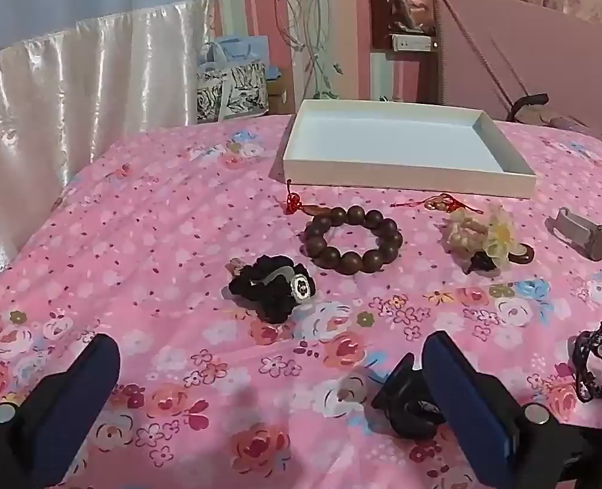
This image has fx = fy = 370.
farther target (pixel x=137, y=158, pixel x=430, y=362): pixel x=137, y=158
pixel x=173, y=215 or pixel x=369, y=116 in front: pixel x=173, y=215
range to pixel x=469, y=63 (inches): 42.7
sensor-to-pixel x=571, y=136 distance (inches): 23.2
